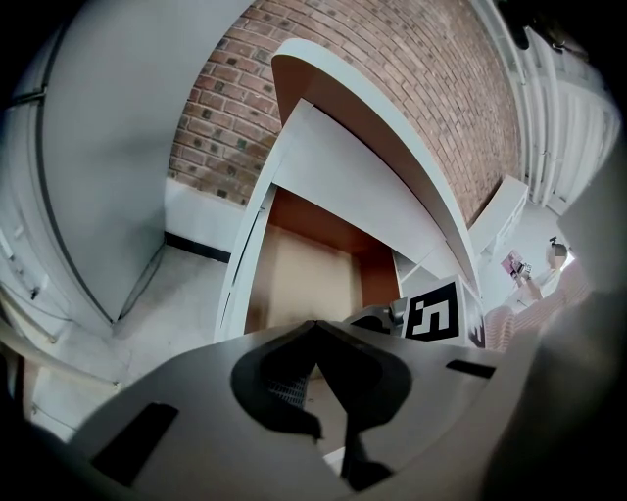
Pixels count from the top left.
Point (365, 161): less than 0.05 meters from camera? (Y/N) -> N
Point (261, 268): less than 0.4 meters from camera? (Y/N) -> Y
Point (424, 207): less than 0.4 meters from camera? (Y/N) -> Y
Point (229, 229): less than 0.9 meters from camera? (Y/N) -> Y
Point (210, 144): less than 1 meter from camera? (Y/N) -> Y
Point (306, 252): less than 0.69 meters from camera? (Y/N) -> Y
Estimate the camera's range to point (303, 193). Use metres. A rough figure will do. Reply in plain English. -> Close to 0.15 meters.
